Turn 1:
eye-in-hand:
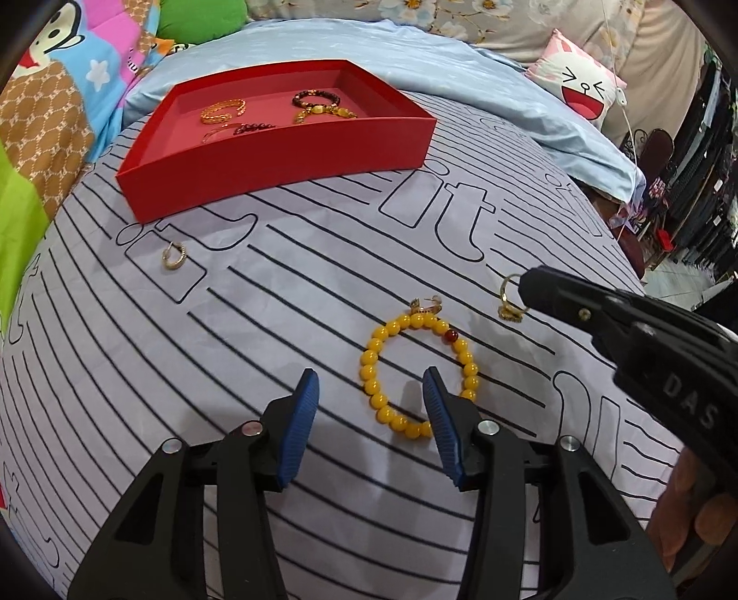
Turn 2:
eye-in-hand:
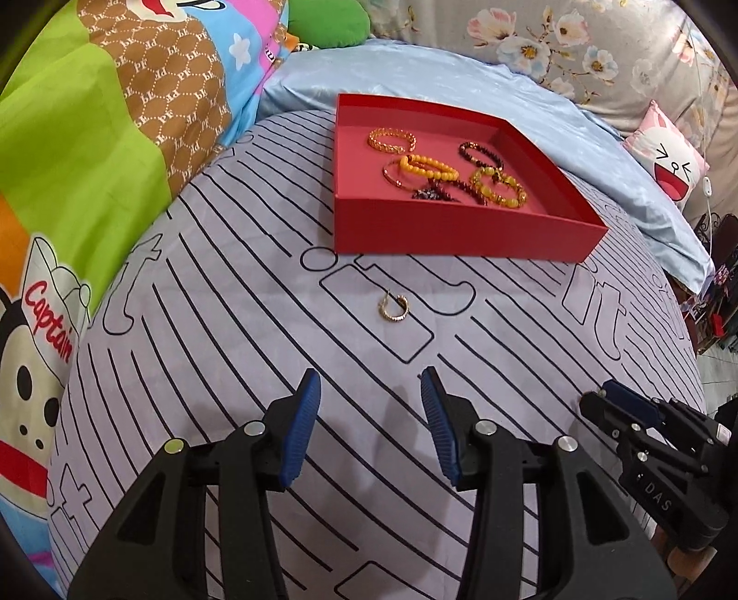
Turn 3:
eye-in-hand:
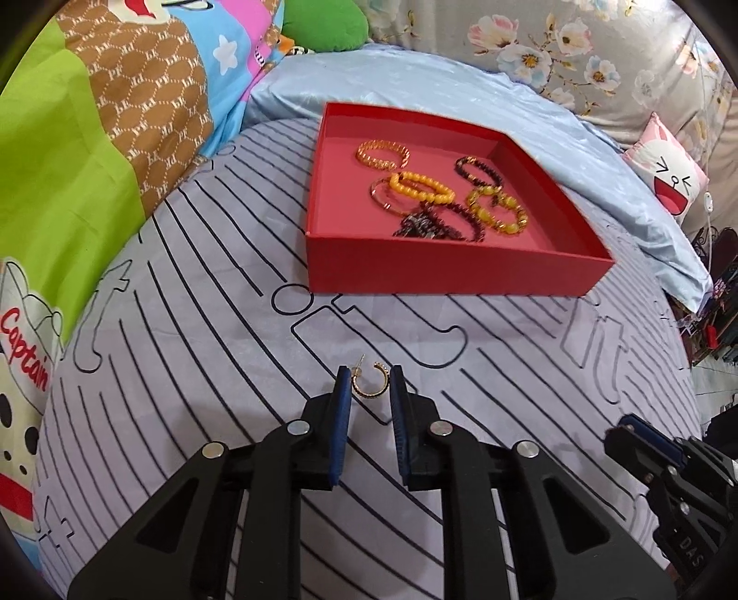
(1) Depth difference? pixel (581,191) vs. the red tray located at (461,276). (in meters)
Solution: Approximately 0.174 m
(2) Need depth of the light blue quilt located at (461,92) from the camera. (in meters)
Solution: Approximately 0.462 m
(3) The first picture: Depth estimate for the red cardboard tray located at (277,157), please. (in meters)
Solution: Approximately 0.168 m
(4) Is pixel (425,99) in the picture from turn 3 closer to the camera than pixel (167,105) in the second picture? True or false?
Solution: False
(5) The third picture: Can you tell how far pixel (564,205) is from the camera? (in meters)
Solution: Approximately 0.222 m
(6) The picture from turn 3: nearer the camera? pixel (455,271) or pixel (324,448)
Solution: Pixel (324,448)
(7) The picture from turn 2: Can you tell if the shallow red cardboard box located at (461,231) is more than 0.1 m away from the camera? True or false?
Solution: True
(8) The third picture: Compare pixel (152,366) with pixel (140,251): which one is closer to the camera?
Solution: Pixel (152,366)
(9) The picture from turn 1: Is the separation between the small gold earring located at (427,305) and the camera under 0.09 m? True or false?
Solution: False
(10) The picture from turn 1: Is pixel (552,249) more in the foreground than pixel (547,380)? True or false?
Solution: False
